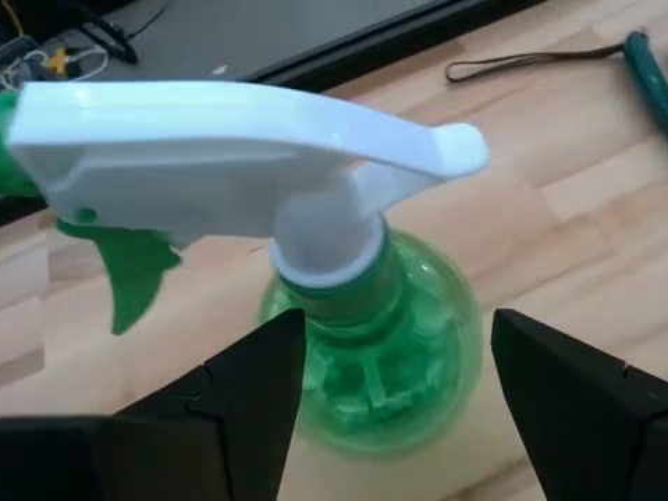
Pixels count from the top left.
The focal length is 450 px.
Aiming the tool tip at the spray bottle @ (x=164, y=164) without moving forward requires 4.2 centimetres left and 4.4 centimetres up.
